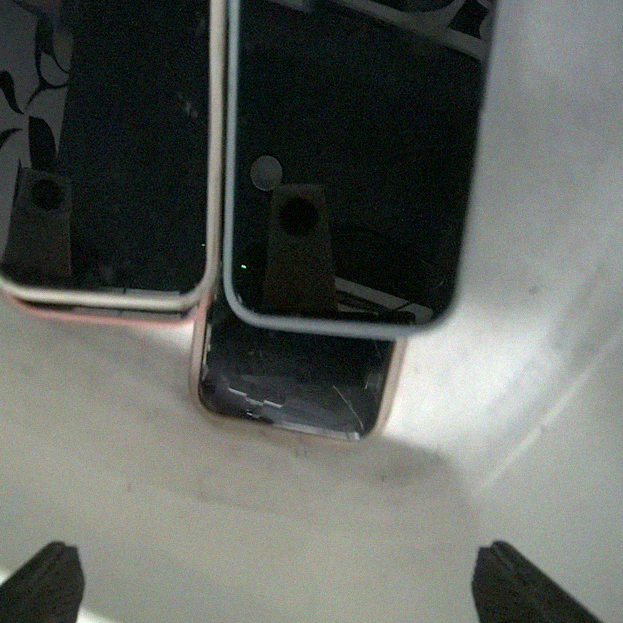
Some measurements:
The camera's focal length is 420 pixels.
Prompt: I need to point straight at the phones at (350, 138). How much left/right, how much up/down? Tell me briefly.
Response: 0.016 meters to the right and 0.077 meters up, roughly.

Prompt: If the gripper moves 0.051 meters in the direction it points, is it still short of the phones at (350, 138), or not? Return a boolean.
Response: true

